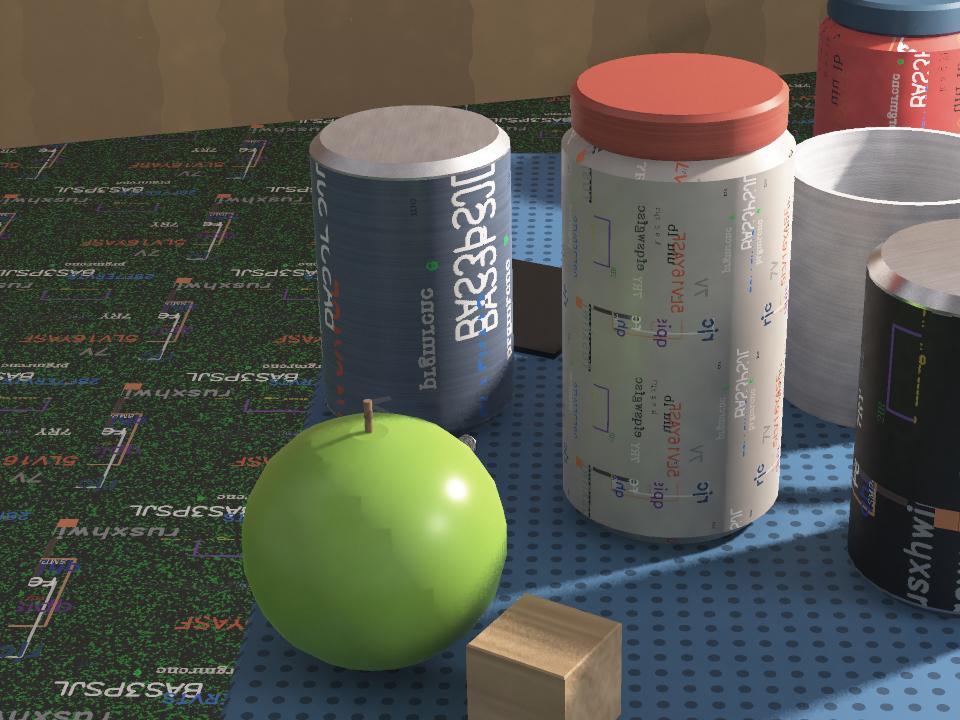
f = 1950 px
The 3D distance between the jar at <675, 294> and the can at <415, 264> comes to 120 mm.
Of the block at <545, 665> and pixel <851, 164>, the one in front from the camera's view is the block at <545, 665>.
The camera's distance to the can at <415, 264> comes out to 698 mm.
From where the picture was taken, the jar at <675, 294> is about 614 mm away.
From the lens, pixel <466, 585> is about 567 mm away.
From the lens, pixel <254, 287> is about 3109 mm away.
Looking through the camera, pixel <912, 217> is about 693 mm away.
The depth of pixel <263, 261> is 3207 mm.
